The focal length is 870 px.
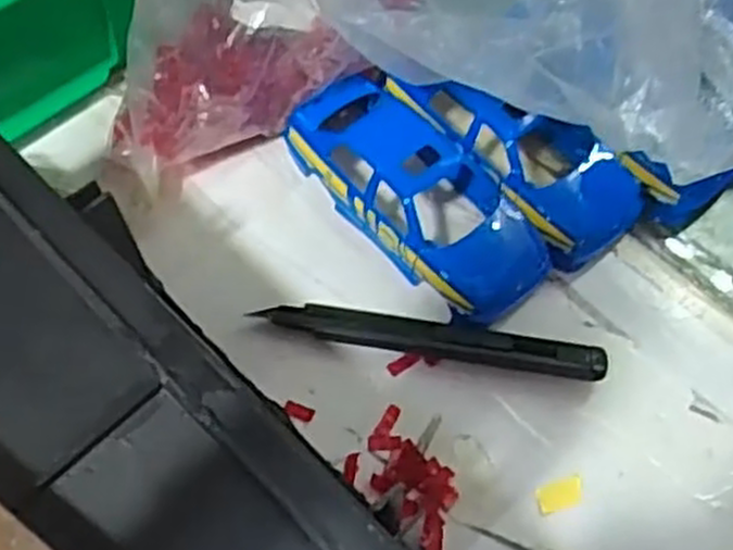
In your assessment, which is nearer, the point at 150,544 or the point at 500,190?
the point at 150,544

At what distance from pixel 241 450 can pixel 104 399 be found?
44mm

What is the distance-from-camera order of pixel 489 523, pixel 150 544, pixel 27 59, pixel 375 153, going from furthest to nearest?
pixel 27 59 → pixel 375 153 → pixel 489 523 → pixel 150 544

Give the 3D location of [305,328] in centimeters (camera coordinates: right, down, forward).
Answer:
(-2.5, 2.2, 35.9)

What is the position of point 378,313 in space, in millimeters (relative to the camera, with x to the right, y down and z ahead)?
(5, 16, 366)

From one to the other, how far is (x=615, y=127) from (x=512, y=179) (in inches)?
4.03

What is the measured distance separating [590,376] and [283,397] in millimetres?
124

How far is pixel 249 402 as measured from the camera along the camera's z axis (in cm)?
25.5

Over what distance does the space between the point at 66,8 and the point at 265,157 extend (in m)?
0.123

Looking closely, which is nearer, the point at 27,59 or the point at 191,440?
the point at 191,440

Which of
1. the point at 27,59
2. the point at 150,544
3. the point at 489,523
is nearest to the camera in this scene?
the point at 150,544

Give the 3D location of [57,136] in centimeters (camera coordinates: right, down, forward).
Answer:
(-14.8, -6.6, 41.3)

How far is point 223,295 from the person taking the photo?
0.365 m

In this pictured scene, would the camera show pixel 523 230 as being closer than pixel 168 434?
No

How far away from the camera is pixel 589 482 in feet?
1.102

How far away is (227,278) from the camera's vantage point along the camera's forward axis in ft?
1.216

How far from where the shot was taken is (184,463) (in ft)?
0.794

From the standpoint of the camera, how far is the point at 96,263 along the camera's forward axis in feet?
0.904

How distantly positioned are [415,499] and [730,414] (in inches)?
5.23

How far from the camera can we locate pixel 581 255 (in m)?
0.378

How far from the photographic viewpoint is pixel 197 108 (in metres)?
0.363

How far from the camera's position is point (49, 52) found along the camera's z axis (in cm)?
42.4

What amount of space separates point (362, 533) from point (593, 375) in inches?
5.95
